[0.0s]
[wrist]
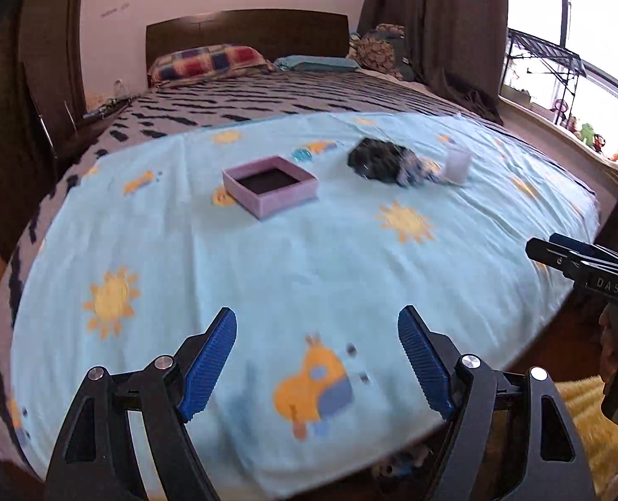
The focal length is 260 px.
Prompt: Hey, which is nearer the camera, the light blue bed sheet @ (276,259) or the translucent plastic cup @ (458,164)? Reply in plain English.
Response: Of the light blue bed sheet @ (276,259) and the translucent plastic cup @ (458,164), the lower depth value goes to the light blue bed sheet.

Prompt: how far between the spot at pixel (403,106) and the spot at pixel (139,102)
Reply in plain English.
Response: The distance from the spot at pixel (403,106) to the spot at pixel (139,102) is 42.9 inches.

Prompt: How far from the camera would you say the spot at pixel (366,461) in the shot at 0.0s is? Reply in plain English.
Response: The camera depth at the spot at pixel (366,461) in the shot at 0.0s is 4.3 inches.

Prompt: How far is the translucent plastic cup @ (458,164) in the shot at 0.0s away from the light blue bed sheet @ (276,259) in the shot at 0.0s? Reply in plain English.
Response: The estimated distance from the light blue bed sheet @ (276,259) in the shot at 0.0s to the translucent plastic cup @ (458,164) in the shot at 0.0s is 10.7 inches.

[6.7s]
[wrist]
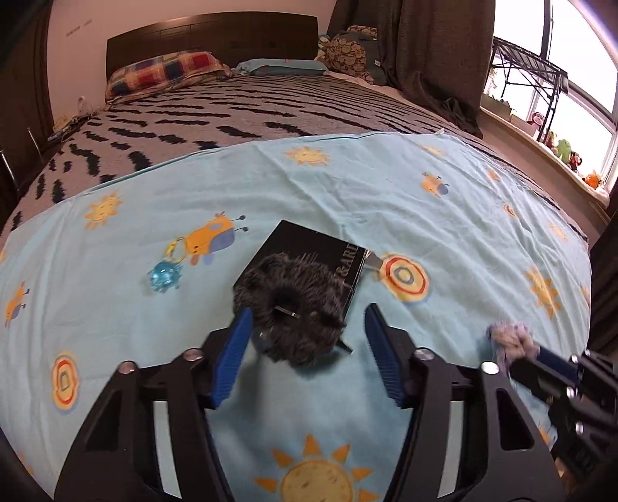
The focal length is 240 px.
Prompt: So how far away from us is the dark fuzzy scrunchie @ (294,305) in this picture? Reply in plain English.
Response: The range from the camera to the dark fuzzy scrunchie @ (294,305) is 4.9 inches.

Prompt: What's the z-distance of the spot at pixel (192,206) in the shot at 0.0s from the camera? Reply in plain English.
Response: The distance between the lens and the spot at pixel (192,206) in the shot at 0.0s is 10.3 inches.

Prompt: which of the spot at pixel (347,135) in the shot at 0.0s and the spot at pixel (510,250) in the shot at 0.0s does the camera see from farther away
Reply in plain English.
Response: Of the spot at pixel (347,135) in the shot at 0.0s and the spot at pixel (510,250) in the shot at 0.0s, the one farther from the camera is the spot at pixel (347,135) in the shot at 0.0s.

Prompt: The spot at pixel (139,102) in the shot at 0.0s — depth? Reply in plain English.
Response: From the lens, the spot at pixel (139,102) in the shot at 0.0s is about 32.9 inches away.

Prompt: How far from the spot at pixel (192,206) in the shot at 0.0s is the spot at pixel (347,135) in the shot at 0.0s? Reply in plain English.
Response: Going straight from the spot at pixel (347,135) in the shot at 0.0s to the spot at pixel (192,206) in the shot at 0.0s covers 11.8 inches.

